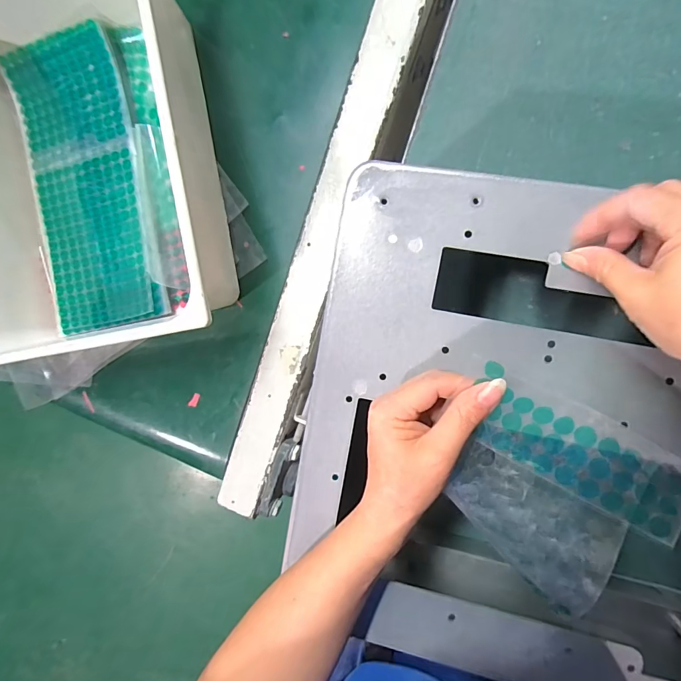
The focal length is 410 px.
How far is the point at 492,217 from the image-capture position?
269 millimetres

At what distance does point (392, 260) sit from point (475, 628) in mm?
267

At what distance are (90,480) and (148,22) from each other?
5.045 ft

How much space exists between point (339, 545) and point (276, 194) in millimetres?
332

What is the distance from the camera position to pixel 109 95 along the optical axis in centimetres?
43.4

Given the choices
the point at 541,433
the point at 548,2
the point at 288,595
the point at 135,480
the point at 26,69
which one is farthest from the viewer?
the point at 135,480

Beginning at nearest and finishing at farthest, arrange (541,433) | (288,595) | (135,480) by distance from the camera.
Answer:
1. (541,433)
2. (288,595)
3. (135,480)

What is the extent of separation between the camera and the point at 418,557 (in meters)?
0.411

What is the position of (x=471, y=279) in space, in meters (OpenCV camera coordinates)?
(0.127, -0.060, 0.392)

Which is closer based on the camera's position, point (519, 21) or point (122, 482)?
point (519, 21)

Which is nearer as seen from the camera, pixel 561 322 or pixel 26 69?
pixel 561 322

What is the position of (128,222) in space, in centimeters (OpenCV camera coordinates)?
(-22.5, -12.6, 43.1)

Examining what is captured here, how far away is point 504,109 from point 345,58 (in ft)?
0.535

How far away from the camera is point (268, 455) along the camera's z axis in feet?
1.462

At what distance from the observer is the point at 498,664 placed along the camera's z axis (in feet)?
0.941

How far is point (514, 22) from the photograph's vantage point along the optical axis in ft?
1.208

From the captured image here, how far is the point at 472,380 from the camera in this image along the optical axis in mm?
237

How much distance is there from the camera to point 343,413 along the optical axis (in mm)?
295

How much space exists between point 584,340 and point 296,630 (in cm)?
25.6

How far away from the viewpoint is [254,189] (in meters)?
0.426

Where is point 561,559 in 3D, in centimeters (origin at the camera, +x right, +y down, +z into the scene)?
(13.7, 13.5, 25.3)

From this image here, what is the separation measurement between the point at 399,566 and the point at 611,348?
0.962 ft

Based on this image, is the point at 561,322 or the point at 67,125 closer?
the point at 561,322
